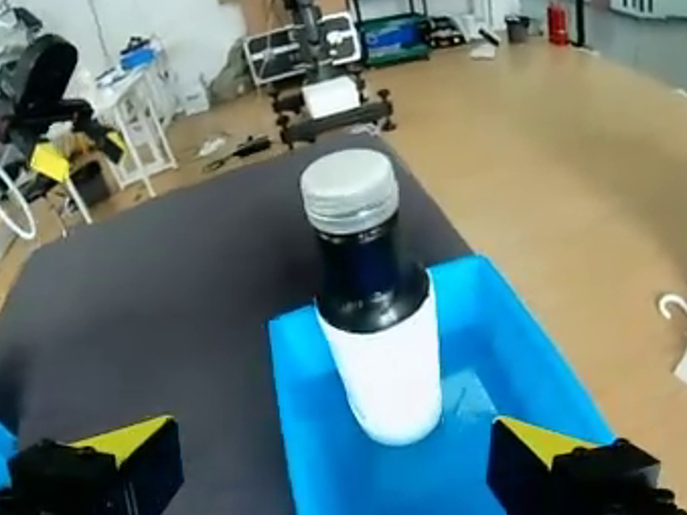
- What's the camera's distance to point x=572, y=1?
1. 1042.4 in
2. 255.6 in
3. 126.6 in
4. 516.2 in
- 3.
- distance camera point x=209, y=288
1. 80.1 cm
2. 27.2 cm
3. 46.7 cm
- 3.
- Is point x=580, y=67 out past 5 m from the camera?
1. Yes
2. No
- 2.
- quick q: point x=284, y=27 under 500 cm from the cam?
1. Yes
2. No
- 1.
